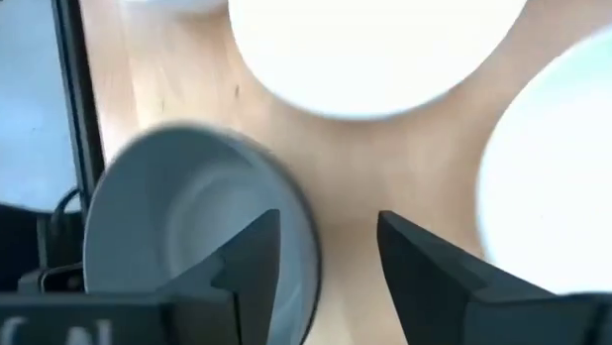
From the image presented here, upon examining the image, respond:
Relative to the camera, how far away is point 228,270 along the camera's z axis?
2.57 inches

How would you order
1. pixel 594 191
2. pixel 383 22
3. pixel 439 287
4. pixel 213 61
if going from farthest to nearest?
pixel 213 61, pixel 383 22, pixel 594 191, pixel 439 287

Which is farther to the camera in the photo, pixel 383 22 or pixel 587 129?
pixel 383 22

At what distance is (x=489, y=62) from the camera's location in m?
0.204

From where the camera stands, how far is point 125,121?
0.287 meters

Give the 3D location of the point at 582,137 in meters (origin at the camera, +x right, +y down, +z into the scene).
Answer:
(0.162, -0.021, 0.187)

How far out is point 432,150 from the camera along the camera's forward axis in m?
0.211

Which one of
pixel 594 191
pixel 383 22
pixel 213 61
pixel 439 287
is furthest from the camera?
pixel 213 61

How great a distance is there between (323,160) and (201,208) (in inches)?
4.19

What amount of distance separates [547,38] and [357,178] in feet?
0.474

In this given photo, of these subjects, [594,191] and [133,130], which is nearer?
[594,191]

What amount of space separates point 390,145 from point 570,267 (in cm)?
12.7

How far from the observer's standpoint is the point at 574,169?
7.38 inches

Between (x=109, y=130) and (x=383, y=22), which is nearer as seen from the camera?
(x=383, y=22)

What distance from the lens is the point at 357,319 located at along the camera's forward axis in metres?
0.222

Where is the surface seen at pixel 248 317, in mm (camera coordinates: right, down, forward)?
(-12, 30, 66)

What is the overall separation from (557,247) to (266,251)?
0.194 meters

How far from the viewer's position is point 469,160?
204 mm

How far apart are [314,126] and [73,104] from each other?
0.239 metres

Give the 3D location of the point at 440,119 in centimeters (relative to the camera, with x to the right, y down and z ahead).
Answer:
(8.8, -3.5, 21.0)

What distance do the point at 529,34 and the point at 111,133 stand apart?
0.333 m

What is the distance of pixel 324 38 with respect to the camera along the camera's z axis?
23.3 centimetres

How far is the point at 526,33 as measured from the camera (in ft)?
0.646
